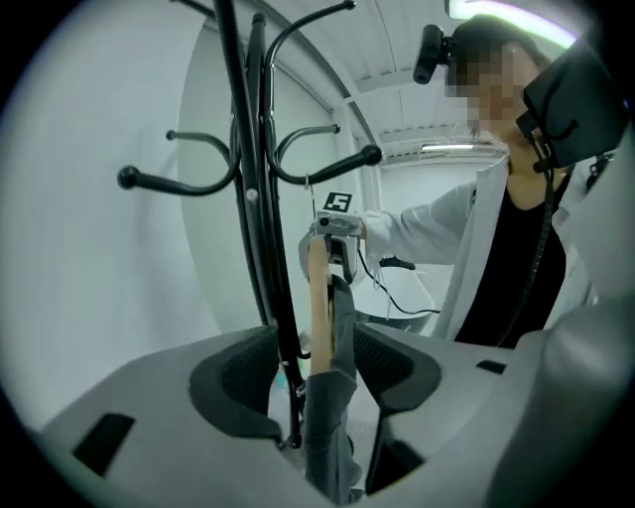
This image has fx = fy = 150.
What's the camera's distance to pixel (244, 154)? Use centimeters. Leave out the unit. 12.9
Where along the depth axis is pixel (253, 262), counting from the camera? Use centimeters. Leave out the unit. 17.0
Between pixel (370, 197) and pixel (329, 228), what's closest to the camera? pixel (329, 228)
Estimate how far from the lens pixel (372, 186) is. Use centimeters. Leave out the unit. 255.4
